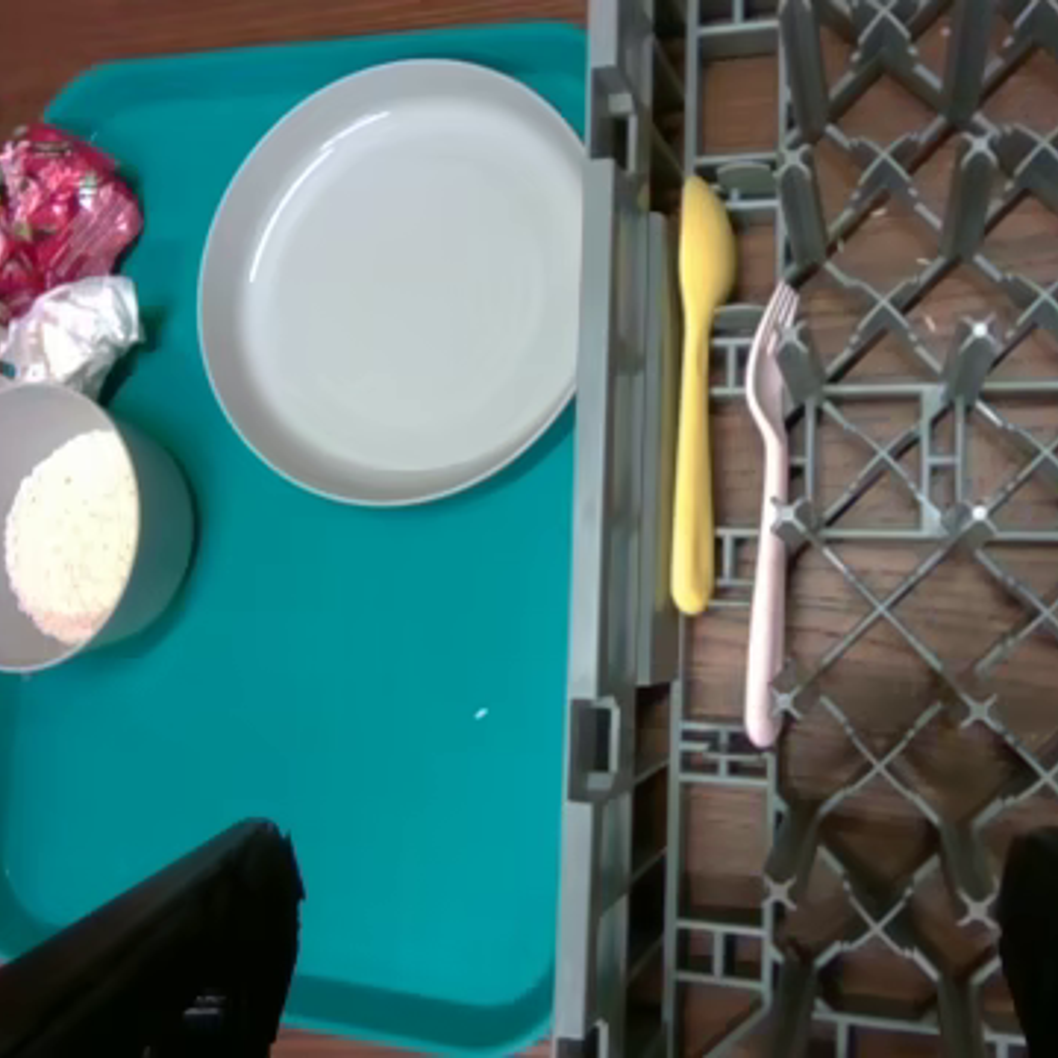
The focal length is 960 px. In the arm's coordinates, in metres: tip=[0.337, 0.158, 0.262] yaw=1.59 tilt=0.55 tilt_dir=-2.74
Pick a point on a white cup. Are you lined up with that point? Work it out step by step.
White cup: pixel (24, 421)
Going straight down, the gripper lands at: (808, 674)
Gap right in the picture: about -0.339 m
Gap up in the picture: about 0.103 m
Picture right, in the arm's axes = (cos(yaw), sin(yaw)) = (cos(1.59), sin(1.59)) = (-0.019, 1.000)
Picture up, in the arm's axes = (-sin(yaw), cos(yaw)) = (-1.000, -0.019)
Move = gap right * picture right + gap up * picture up = -0.339 * (-0.019, 1.000) + 0.103 * (-1.000, -0.019) = (-0.097, -0.341) m
Goal = tip + move = (0.337, 0.158) + (-0.097, -0.341) = (0.240, -0.183) m
Distance to move = sqrt((-0.097)^2 + (-0.341)^2) = 0.355 m
Lined up (within 0.02 m)? 0.355 >= 0.02, so no
